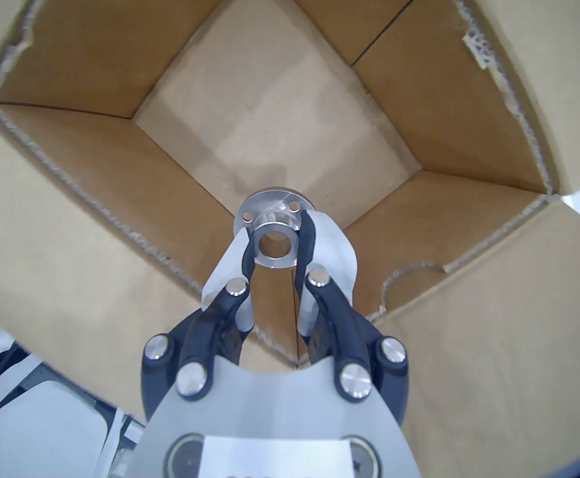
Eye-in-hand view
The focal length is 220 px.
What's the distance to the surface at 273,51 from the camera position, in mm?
About 224mm.

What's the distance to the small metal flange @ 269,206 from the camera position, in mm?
About 130mm.

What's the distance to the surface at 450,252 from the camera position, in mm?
About 155mm.

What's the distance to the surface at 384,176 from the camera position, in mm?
About 269mm.

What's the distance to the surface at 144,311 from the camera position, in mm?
About 153mm.

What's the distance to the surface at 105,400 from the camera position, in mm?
About 164mm.

